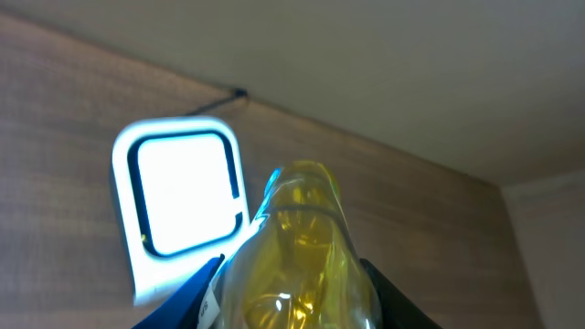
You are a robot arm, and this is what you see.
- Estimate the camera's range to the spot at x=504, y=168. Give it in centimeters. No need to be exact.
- 57 cm
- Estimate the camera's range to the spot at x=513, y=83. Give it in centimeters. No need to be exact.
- 34 cm
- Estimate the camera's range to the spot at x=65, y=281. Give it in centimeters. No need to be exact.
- 21 cm
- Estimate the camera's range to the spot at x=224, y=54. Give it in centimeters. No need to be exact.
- 30 cm
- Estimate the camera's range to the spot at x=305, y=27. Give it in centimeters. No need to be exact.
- 27 cm
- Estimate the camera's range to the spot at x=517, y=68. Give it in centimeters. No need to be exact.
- 31 cm
